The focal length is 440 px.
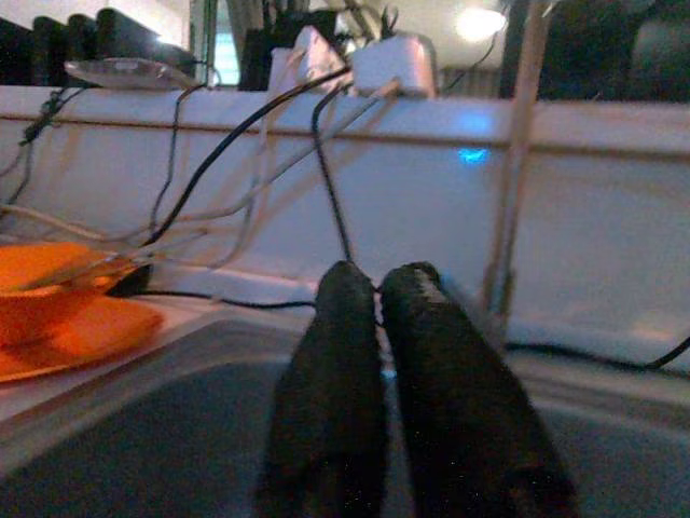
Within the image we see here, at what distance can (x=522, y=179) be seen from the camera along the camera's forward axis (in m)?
0.35

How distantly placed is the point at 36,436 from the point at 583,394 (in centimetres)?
36.5

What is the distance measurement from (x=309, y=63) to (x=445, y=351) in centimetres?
42.8

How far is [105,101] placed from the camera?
0.50 m

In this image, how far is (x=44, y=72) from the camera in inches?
23.46

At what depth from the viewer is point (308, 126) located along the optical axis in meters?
0.43

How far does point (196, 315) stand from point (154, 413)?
0.478ft

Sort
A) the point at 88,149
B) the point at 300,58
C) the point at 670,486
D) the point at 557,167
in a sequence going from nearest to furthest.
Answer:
the point at 670,486 < the point at 557,167 < the point at 300,58 < the point at 88,149

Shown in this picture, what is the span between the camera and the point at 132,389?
0.29 meters

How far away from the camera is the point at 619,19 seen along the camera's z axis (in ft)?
1.27

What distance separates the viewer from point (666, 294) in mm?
370

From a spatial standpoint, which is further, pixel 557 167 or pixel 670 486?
pixel 557 167

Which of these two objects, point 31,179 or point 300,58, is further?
point 31,179

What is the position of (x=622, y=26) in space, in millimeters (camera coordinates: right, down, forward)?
(249, -203, 386)

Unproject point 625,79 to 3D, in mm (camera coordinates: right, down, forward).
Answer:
(252, -155, 385)

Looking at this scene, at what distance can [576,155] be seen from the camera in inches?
14.72

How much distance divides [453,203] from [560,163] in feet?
0.32

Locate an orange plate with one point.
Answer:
(77, 329)
